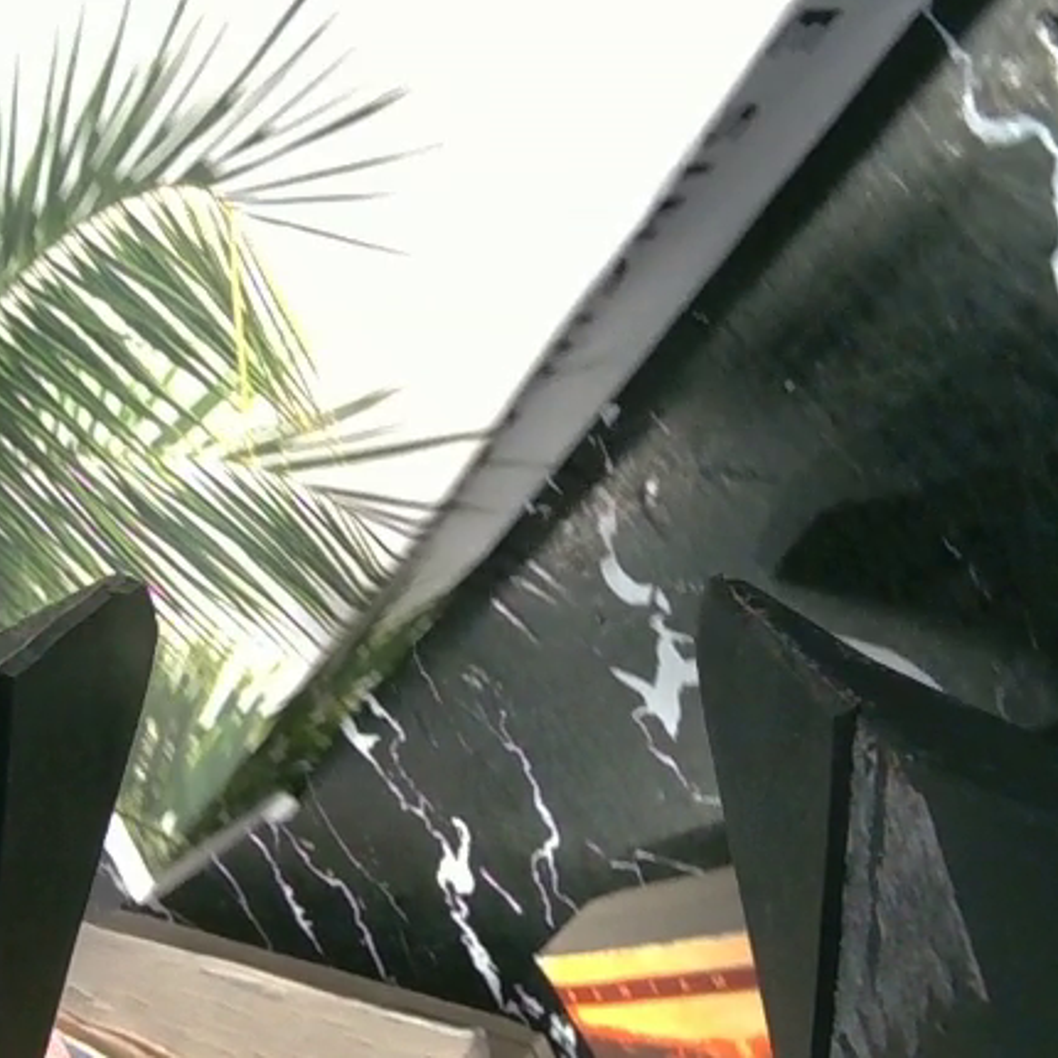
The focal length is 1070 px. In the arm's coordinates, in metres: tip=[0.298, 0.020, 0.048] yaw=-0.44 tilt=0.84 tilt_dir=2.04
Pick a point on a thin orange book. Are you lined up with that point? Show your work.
Thin orange book: pixel (648, 960)
Where the gripper would land if lowered vertically: (574, 516)
Offset right in the picture ≈ 0.031 m
Offset up in the picture ≈ -0.063 m
Picture right, in the arm's axes = (cos(yaw), sin(yaw)) = (cos(-0.44), sin(-0.44)) = (0.905, -0.426)
Picture up, in the arm's axes = (-sin(yaw), cos(yaw)) = (0.426, 0.905)
Move = offset right × picture right + offset up × picture up = 0.031 × (0.905, -0.426) + (-0.063) × (0.426, 0.905) = (0.001, -0.070) m
Target = tip + move = (0.298, 0.020) + (0.001, -0.070) = (0.299, -0.050) m
Length of the move = √(0.001² + (-0.070)²) = 0.070 m
Lined up (within 0.02 m)? 0.070 ≥ 0.02, so no
